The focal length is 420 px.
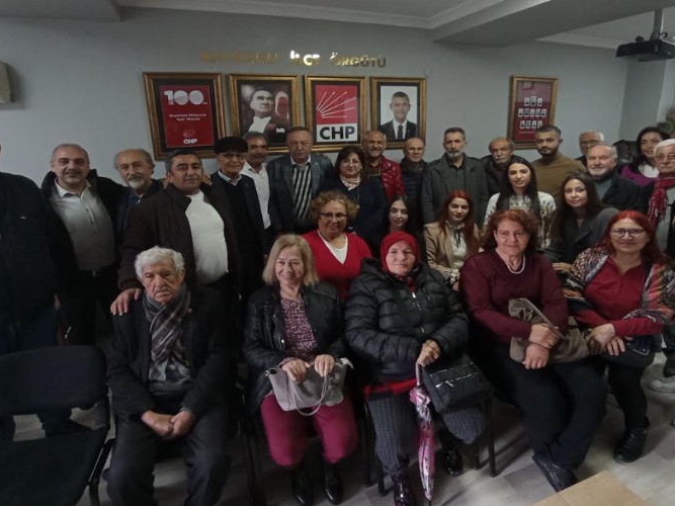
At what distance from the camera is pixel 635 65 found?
5894mm

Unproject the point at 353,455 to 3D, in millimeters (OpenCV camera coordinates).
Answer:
(92, 1100, 2295)

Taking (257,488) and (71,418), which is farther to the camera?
(71,418)

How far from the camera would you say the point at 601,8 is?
10.2ft

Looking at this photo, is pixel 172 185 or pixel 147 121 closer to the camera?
pixel 172 185

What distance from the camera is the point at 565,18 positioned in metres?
3.40

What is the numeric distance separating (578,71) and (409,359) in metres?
5.46

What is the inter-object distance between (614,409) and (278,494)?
2.10m

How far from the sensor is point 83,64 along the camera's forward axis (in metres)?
3.47

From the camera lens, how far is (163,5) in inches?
139

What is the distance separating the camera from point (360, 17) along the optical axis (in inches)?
160

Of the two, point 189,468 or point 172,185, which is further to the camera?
point 172,185

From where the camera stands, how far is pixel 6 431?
74.7 inches

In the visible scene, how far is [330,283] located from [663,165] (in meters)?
2.25

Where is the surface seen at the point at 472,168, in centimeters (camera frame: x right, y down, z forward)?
(118, -74, 364)

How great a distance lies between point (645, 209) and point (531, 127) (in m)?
2.95

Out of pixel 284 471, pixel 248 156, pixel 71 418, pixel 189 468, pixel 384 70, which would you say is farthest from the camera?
pixel 384 70

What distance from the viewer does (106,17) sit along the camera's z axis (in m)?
3.37

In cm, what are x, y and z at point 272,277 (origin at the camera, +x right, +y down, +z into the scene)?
(-32, 12, 213)

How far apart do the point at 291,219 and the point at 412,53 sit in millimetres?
2444

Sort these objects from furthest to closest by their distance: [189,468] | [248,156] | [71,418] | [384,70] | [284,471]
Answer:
[384,70]
[248,156]
[71,418]
[284,471]
[189,468]

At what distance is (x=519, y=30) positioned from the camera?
388cm

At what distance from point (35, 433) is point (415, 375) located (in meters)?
2.28
